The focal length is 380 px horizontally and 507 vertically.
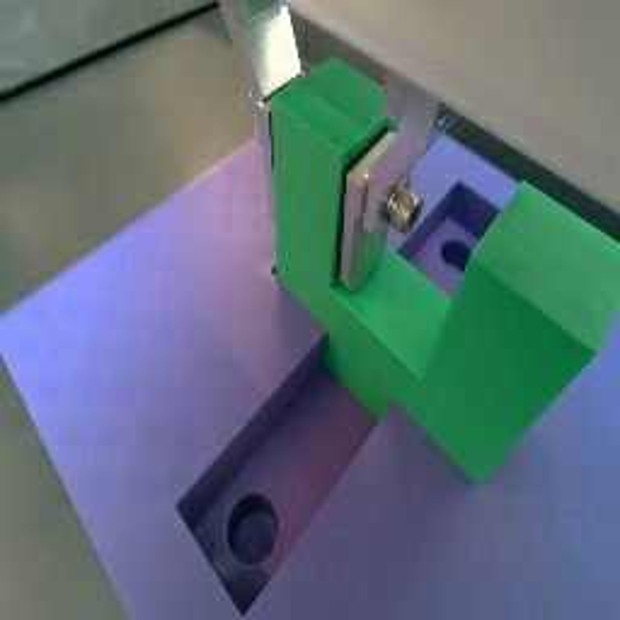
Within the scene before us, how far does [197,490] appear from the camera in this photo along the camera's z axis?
0.428ft

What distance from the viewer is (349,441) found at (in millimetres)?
157

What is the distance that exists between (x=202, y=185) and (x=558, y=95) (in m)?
0.169

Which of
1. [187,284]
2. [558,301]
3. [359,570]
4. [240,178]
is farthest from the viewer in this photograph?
[240,178]

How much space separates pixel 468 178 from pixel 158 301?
17.0 cm

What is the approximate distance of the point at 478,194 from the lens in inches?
8.00

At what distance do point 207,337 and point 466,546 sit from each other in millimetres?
109

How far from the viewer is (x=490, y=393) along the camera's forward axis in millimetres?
106

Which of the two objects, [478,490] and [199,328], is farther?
[199,328]

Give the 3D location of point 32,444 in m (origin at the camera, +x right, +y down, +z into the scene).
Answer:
(-0.133, 0.050, 0.185)

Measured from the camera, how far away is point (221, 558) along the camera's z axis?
0.136 metres

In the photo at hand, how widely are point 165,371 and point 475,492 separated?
117 mm

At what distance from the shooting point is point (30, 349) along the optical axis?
14.7 cm

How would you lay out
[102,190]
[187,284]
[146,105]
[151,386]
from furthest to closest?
[146,105]
[102,190]
[187,284]
[151,386]

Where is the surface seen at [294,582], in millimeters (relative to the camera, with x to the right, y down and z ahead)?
(-3, 62, 114)

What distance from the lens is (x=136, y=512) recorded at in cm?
12.1

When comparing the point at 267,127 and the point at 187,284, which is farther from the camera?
the point at 187,284

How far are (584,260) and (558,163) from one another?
0.041 m

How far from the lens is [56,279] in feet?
0.537

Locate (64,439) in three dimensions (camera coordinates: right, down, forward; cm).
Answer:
(-8.4, 3.4, 13.1)

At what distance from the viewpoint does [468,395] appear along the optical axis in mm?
113

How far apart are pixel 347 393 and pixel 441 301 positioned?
51mm

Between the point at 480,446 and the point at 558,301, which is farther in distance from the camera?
the point at 480,446
